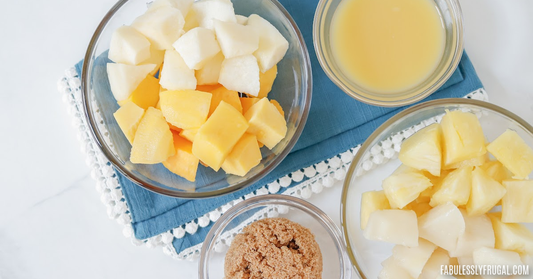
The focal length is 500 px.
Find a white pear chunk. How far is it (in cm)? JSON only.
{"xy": [268, 42], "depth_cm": 28.8}
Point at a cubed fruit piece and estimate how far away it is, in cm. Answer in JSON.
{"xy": [219, 135], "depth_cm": 26.5}
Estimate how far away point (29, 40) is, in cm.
34.0
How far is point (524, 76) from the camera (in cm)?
33.0
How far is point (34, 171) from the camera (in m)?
0.338
